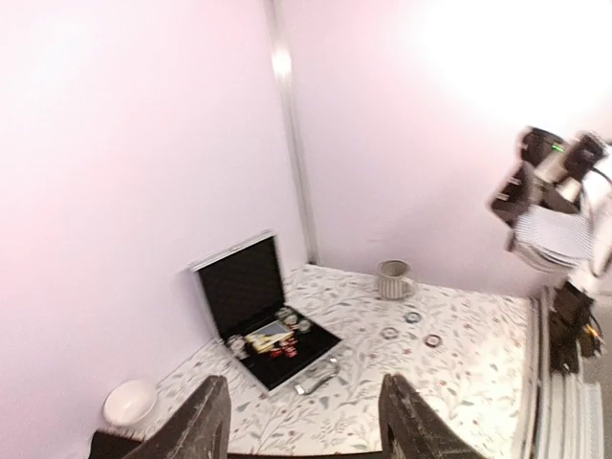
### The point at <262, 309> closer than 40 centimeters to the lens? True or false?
false

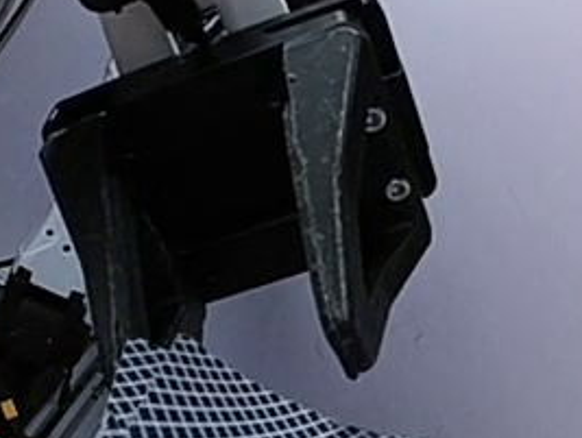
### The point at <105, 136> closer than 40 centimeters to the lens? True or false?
true

